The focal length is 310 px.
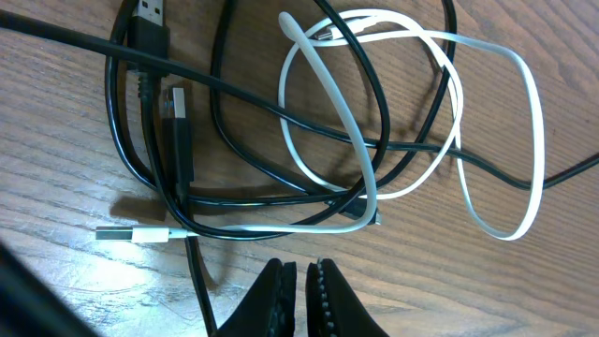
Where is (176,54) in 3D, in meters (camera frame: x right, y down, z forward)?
(-0.055, -0.050, 0.133)

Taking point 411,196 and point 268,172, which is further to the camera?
point 411,196

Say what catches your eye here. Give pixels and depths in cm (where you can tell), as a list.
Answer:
- white plug [118,233]: 12.8 cm
- white cable [537,140]

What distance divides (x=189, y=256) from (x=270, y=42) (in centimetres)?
10.8

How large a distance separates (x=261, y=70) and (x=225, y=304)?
11.6 centimetres

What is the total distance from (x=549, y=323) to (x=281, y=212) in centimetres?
24.8

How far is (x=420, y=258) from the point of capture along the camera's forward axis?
19.0 cm

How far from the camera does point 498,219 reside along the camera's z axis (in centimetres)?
20.9

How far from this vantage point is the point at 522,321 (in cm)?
23.0

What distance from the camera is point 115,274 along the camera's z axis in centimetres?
13.3

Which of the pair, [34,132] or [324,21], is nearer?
[34,132]

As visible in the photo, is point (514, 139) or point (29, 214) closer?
point (29, 214)

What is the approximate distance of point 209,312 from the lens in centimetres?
14.7

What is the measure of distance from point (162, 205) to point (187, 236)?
0.059 ft

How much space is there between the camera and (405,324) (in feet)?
0.627

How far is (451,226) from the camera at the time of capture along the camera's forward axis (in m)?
0.195

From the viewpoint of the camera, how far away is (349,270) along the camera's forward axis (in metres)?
0.173

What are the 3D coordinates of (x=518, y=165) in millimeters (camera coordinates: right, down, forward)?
(152, -2, 211)
